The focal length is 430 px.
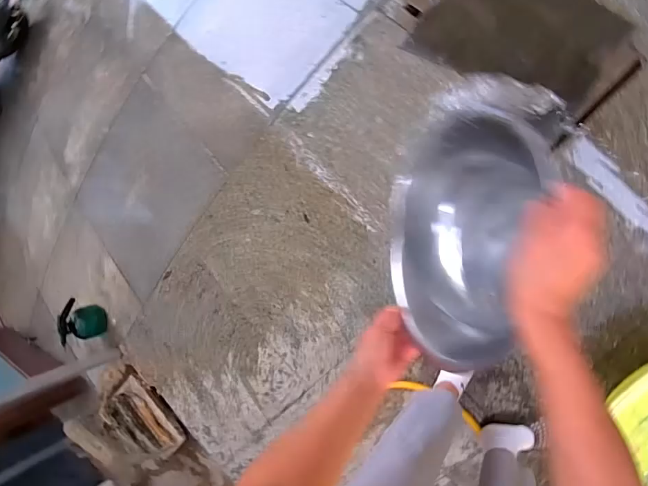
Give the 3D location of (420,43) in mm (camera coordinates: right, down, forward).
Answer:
(234, -520, 994)

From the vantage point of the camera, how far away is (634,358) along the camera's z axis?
0.828 m

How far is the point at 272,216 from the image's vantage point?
118.8 centimetres

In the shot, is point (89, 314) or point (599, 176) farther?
point (89, 314)

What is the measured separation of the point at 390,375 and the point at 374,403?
0.047m

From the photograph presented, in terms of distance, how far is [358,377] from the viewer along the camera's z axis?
500mm

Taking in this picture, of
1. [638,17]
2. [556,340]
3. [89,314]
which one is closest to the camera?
[556,340]

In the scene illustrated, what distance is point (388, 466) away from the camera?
0.586 metres

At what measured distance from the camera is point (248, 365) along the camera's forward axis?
49.84 inches

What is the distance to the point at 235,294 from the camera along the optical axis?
4.151 feet

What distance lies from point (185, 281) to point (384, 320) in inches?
36.30

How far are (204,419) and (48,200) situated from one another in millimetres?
1244

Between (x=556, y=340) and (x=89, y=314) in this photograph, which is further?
(x=89, y=314)

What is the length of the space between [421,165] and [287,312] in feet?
2.356

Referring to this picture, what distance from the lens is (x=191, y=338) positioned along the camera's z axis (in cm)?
134.8

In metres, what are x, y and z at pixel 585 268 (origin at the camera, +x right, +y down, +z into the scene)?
(0.215, 0.018, 0.304)

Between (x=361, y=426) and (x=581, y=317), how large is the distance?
28.03 inches

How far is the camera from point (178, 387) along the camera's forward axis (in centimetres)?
140.5

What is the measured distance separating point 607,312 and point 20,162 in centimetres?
271.5

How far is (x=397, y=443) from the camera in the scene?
0.658m

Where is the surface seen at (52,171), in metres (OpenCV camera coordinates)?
(-1.278, -0.353, 1.678)

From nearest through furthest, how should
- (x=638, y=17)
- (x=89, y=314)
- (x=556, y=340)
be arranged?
(x=556, y=340)
(x=638, y=17)
(x=89, y=314)
